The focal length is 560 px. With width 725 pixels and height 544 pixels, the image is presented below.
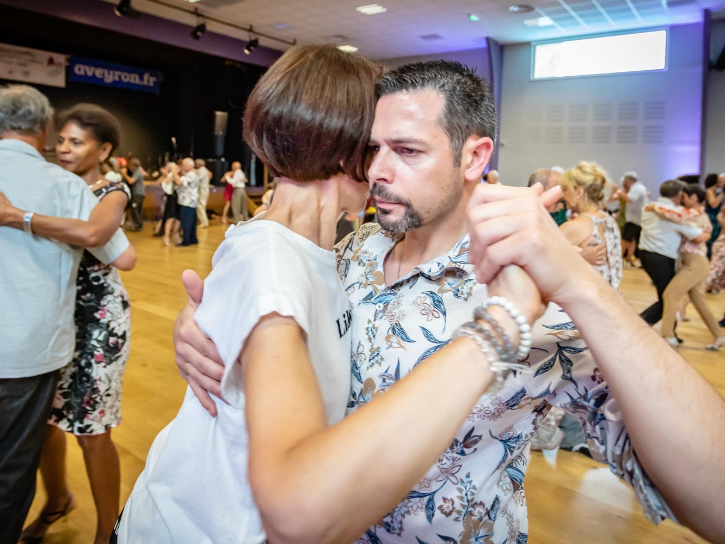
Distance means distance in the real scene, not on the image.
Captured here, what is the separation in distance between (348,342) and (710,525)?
0.59 metres

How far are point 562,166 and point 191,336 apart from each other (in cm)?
1386

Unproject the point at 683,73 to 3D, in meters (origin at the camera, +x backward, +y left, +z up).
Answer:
(-11.85, -6.65, 4.12)

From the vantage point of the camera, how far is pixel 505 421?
3.31 feet

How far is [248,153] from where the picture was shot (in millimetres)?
15793

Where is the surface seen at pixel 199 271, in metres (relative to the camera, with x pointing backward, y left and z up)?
(-7.48, 2.23, 0.01)

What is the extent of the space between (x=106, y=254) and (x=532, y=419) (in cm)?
166

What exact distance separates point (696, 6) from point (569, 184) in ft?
31.3

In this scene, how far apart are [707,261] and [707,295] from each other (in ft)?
11.3

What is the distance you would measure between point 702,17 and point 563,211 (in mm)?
8979

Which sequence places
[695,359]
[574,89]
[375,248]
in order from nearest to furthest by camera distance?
[375,248] → [695,359] → [574,89]

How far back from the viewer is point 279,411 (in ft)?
2.00

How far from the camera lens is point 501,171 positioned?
1476cm

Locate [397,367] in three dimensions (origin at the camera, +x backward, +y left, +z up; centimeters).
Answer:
(-104, -6, -18)

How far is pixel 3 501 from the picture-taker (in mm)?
1749

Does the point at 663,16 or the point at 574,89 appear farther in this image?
the point at 574,89

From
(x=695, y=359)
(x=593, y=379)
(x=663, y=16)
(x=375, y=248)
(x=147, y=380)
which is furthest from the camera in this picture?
(x=663, y=16)

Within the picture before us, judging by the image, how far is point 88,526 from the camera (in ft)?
7.55

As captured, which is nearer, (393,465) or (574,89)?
(393,465)

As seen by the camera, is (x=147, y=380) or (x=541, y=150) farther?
(x=541, y=150)

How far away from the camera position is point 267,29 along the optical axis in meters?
13.0

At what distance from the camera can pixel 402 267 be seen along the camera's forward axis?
1213 mm

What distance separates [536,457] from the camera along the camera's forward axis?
3.22 meters
